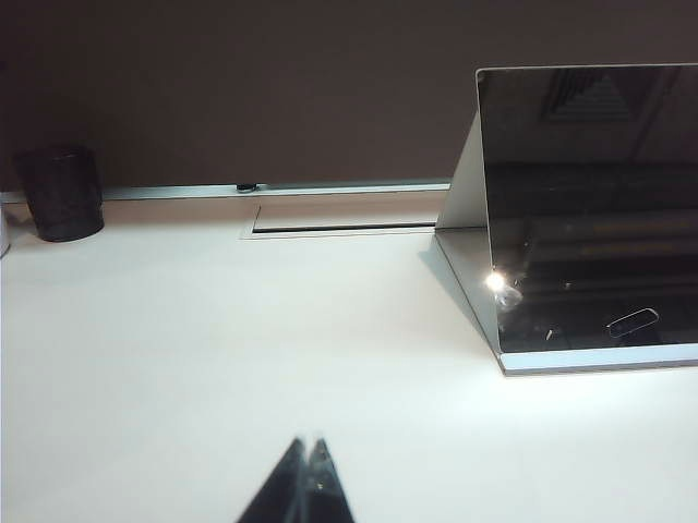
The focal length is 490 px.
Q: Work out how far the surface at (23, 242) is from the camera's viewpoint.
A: 583 mm
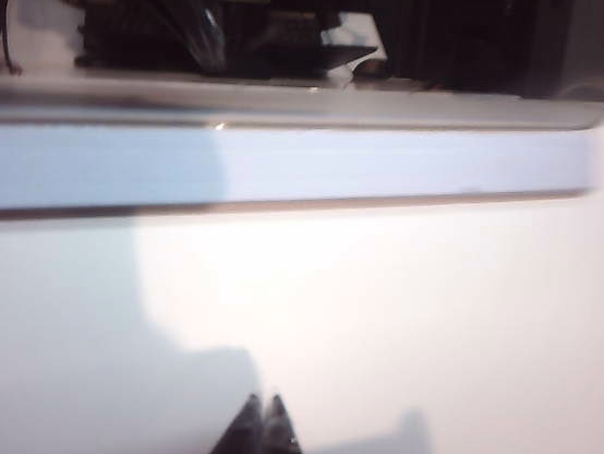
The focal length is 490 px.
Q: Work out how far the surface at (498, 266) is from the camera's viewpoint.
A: 151 mm
